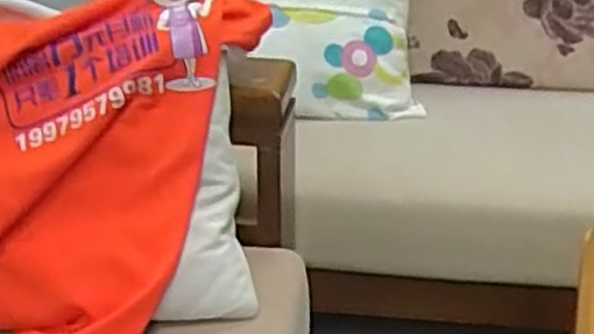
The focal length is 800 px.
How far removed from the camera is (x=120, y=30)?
83.4 cm

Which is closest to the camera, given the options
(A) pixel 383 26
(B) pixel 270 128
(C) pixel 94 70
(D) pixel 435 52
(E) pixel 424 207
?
(C) pixel 94 70

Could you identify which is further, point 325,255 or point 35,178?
point 325,255

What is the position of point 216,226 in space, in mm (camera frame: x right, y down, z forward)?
(-86, 63, 843)

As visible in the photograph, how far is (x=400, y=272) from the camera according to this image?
113.3cm

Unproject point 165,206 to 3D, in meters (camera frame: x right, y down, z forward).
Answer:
(-0.135, 0.041, 0.822)

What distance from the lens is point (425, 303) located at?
116.6 centimetres

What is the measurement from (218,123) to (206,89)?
0.04 m

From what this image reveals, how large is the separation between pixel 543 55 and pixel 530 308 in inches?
21.94

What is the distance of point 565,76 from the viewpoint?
1.50m

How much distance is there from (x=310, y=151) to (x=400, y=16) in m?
0.28

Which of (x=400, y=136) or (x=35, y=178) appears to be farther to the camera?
(x=400, y=136)

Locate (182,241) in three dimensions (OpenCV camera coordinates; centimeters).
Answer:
(-11.9, 7.7, 82.5)

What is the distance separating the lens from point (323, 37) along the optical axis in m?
1.32

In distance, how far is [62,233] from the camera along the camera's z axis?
815mm

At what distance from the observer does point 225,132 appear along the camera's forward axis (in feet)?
2.82

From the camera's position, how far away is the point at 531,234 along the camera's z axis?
105.5 centimetres

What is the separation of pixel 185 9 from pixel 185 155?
0.497ft

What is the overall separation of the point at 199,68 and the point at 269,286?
245 millimetres

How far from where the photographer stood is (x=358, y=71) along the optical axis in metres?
1.34

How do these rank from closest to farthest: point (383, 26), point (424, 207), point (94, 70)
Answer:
point (94, 70) < point (424, 207) < point (383, 26)

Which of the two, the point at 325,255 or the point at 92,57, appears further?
the point at 325,255

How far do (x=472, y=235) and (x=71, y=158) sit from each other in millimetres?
542
